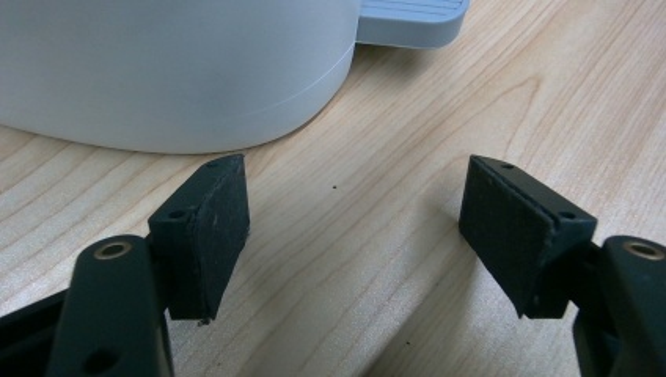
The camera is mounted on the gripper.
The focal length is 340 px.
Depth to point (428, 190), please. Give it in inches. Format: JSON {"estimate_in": 4.4}
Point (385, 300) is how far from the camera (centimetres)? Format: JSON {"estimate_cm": 9.6}
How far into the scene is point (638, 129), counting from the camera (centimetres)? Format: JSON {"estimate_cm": 12.3}
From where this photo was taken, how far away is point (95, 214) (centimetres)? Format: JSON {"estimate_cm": 10.5}
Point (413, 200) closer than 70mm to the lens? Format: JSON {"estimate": false}
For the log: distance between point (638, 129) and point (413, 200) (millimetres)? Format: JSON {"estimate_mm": 89}
